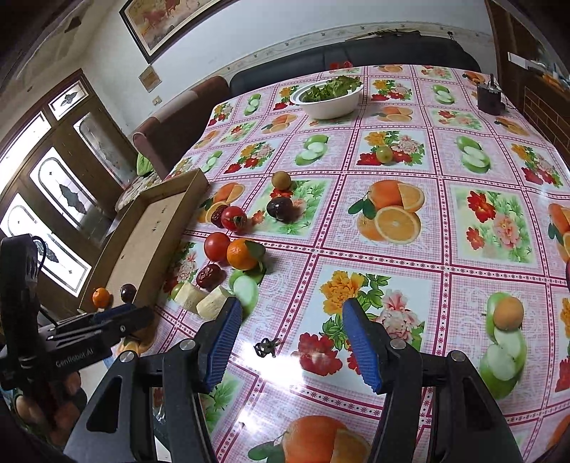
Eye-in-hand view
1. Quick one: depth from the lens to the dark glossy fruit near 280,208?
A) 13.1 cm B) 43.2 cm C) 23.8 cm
C
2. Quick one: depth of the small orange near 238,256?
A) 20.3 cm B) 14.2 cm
A
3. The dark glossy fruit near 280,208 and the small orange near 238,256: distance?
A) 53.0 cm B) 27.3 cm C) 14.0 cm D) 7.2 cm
D
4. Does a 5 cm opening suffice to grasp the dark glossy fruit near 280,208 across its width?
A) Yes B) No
A
